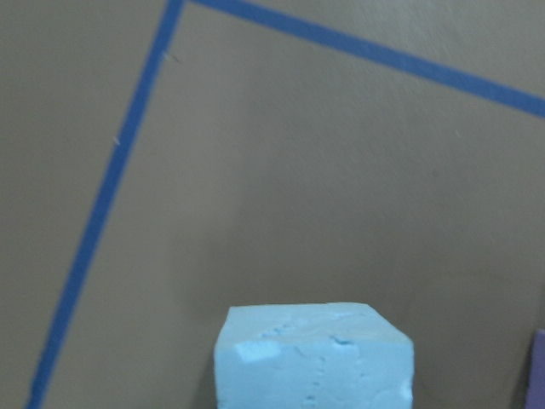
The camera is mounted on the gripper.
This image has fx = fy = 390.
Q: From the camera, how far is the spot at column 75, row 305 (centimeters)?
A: roughly 22.0 cm
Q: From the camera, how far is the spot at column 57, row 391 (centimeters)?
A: roughly 21.9 cm
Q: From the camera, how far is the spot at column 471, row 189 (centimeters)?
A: roughly 21.3 cm
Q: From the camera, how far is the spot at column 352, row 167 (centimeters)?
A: roughly 21.7 cm
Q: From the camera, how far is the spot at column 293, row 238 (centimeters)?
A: roughly 21.6 cm
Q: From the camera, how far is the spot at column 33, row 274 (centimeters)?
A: roughly 21.9 cm
